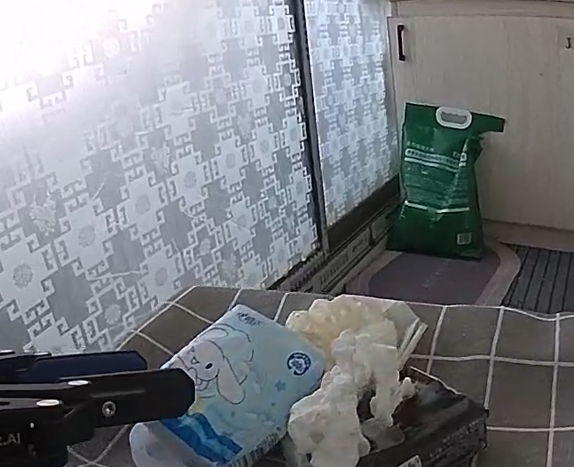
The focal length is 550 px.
Question: What is the depth value of the black packet @ (413, 451)? A rough figure will do.
Answer: Around 7 in

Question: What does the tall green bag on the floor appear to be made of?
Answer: The green bag appears to be made of plastic.

Question: What's the z-distance of the point at (163, 333) from the camera? A rough figure will do.
Answer: Around 12 in

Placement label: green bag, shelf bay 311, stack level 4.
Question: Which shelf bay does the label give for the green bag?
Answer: Shelf bay 311

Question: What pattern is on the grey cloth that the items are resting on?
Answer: The grey cloth has a grid of thin white lines.

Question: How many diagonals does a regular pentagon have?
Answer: A regular pentagon has five diagonals.

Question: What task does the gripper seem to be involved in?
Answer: It seems to be picking up or sorting the items lying on the cloth.

Question: Does the crumpled white tissue @ (351, 415) appear closer to the camera than the point at (310, 382) in this picture? Reply YES or NO.
Answer: YES

